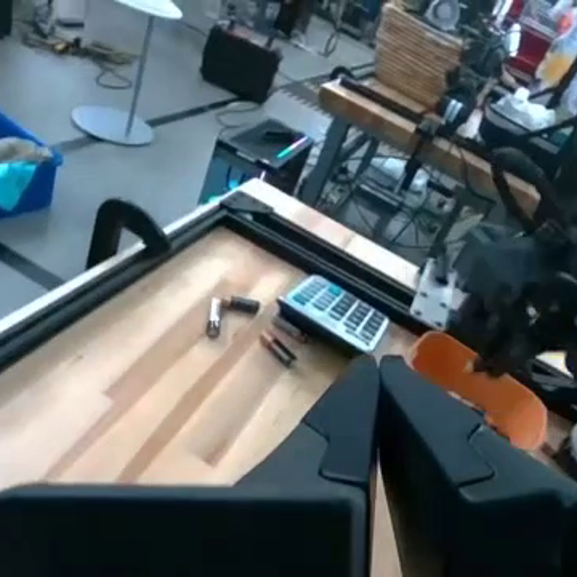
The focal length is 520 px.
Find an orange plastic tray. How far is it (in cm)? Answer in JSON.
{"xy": [443, 358], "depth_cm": 61.1}
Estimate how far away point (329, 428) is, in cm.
7.2
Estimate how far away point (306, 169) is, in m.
2.087
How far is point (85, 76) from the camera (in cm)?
316.0
